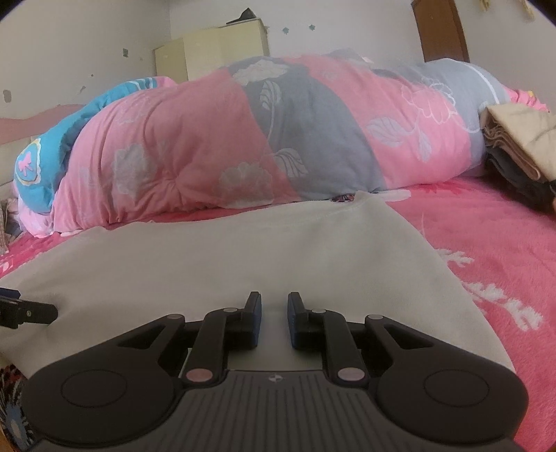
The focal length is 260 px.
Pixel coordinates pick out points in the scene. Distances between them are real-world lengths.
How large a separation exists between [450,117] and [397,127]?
11.3 centimetres

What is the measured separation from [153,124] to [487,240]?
49.2cm

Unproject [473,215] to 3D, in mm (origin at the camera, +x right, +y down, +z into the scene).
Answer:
(264, -29, 276)

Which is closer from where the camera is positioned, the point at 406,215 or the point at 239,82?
the point at 406,215

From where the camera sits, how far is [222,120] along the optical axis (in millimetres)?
363

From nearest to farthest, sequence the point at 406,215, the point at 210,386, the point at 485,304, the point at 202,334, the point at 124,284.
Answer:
the point at 210,386 < the point at 202,334 < the point at 485,304 < the point at 124,284 < the point at 406,215

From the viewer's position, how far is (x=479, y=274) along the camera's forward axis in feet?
0.521

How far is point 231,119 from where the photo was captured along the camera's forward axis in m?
0.362

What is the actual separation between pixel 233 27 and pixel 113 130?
207.3 cm

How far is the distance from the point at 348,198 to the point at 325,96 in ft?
0.544

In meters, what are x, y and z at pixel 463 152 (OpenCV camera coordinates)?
(0.334, -0.151, 0.361)

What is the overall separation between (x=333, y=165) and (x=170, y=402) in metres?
0.373

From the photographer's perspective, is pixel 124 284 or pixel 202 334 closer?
pixel 202 334

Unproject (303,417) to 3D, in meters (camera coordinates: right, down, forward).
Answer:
(0.006, 0.037, 0.044)

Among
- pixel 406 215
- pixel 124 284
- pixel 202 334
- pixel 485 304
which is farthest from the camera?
pixel 406 215

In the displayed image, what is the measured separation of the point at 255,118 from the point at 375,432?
0.389 metres

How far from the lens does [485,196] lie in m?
0.341

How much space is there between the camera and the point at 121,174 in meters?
0.411

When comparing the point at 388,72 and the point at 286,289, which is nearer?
the point at 286,289

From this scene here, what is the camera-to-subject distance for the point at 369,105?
0.348 metres

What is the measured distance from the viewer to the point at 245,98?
0.358 meters

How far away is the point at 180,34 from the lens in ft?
6.716

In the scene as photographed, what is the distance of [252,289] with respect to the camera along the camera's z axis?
16.1cm
